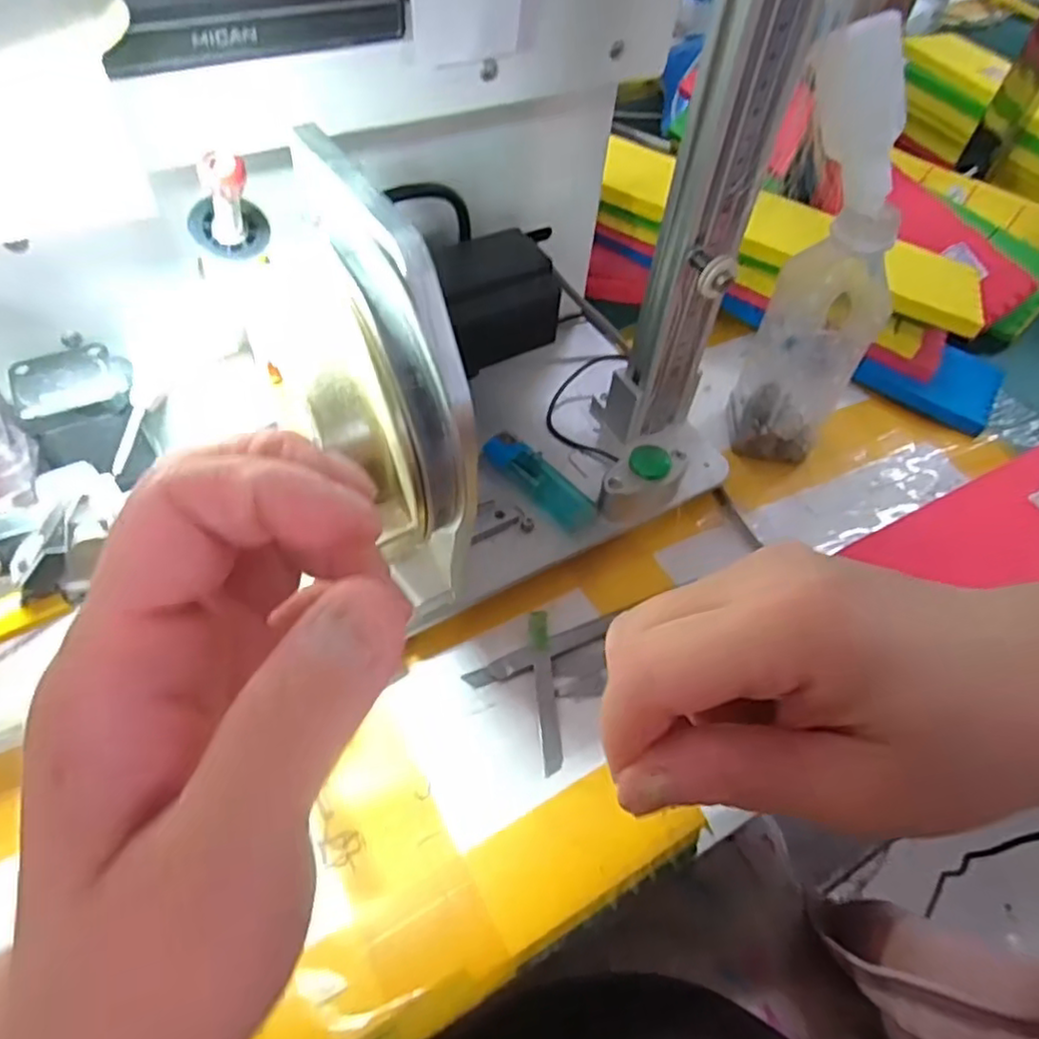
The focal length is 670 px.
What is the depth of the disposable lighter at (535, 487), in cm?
39.3
